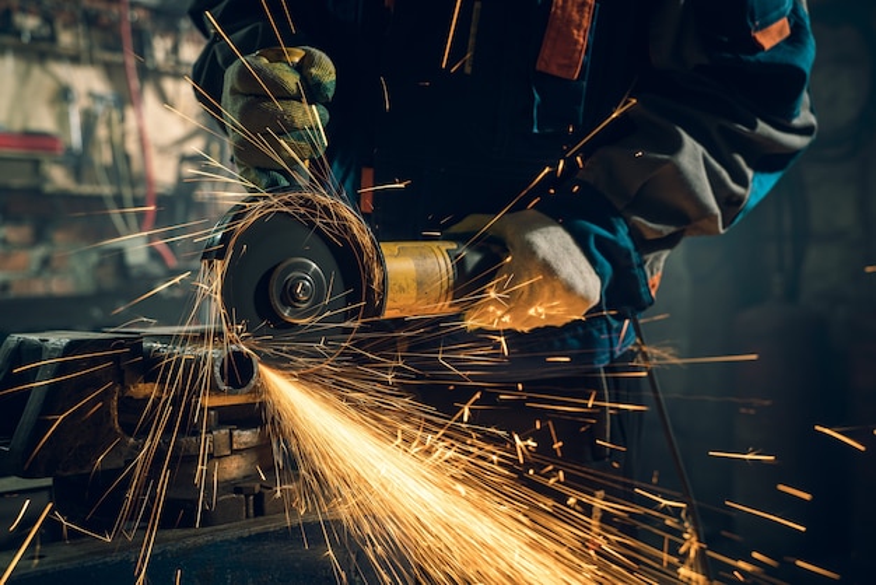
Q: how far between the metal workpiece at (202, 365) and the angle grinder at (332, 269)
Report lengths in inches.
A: Roughly 4.9 inches
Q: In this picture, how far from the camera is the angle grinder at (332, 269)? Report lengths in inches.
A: Roughly 29.5 inches
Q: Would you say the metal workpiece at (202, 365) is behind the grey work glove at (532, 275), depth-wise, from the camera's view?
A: No
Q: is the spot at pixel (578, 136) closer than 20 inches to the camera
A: No
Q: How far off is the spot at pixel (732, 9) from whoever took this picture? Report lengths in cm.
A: Roughly 96.8 centimeters
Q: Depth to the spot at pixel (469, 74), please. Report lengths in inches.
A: Roughly 38.2 inches
